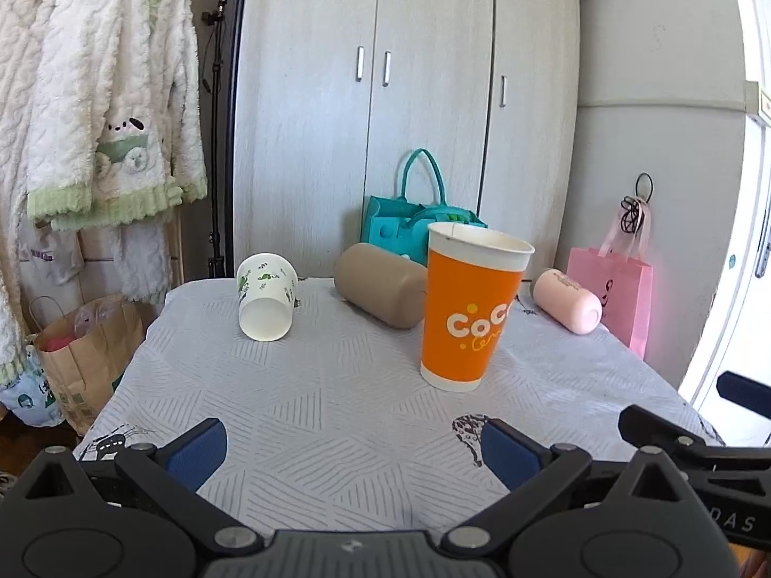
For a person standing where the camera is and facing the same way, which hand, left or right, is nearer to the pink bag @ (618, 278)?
right
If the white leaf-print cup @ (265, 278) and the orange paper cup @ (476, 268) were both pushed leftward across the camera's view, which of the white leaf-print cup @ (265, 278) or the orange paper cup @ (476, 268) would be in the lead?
the white leaf-print cup
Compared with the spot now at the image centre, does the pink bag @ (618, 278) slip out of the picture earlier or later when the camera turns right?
later
